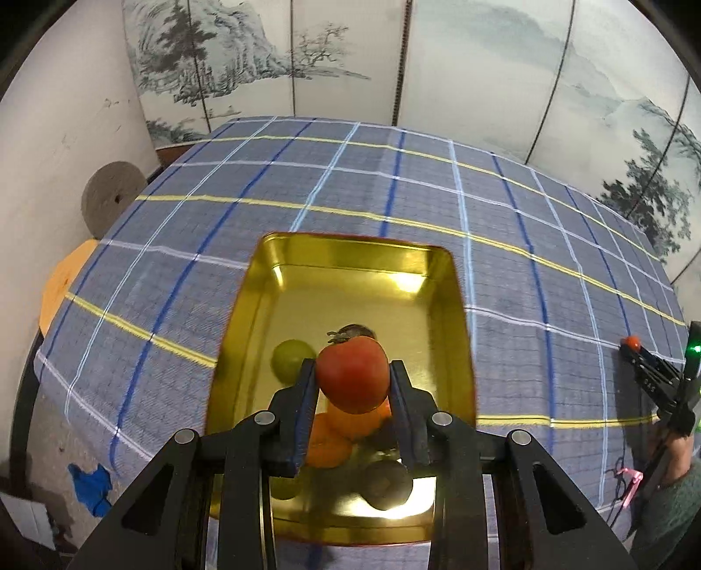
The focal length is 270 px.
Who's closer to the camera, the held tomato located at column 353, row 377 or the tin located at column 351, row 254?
The held tomato
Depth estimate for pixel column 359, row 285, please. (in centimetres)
26.3 centimetres
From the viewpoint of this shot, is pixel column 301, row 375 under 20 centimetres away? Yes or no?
Yes
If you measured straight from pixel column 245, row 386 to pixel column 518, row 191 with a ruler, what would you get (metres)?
0.518 metres
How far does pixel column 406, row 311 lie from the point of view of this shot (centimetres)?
25.1 centimetres
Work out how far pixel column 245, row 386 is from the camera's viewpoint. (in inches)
7.9 inches
